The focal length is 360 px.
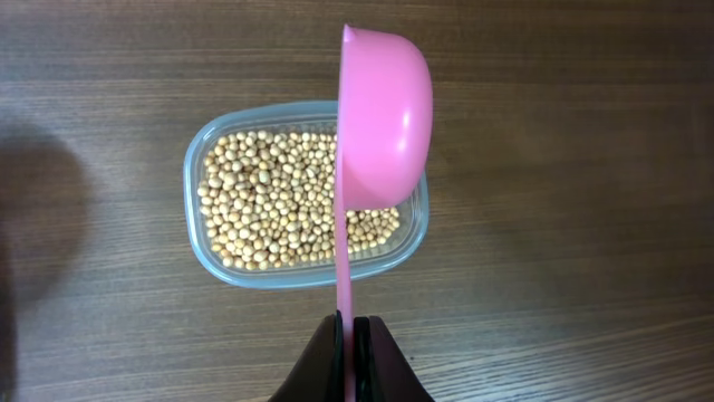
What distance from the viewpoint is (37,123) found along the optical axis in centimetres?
28.0

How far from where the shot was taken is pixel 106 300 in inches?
11.06

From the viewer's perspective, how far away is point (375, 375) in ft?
0.211

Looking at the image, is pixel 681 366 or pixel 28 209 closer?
pixel 28 209

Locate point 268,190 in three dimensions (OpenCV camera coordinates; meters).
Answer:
(-0.058, -0.007, 0.246)

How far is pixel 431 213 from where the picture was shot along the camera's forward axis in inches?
12.87

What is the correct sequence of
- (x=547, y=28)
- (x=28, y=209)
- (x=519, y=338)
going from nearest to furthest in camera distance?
(x=28, y=209) → (x=519, y=338) → (x=547, y=28)

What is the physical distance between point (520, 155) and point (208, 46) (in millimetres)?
299

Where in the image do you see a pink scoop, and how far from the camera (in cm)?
(383, 112), 10.9 cm

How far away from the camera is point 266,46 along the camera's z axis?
312 mm

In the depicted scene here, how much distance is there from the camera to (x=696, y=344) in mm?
362

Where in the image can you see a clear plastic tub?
(201,241)

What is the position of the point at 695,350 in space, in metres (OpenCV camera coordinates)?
(0.345, 0.151, 0.361)

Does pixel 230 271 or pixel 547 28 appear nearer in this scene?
pixel 230 271

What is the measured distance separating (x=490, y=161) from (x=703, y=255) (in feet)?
0.827

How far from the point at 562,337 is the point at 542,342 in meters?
0.021

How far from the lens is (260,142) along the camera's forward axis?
0.250 metres

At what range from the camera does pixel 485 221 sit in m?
0.335

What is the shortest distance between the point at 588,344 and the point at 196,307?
36.0 cm
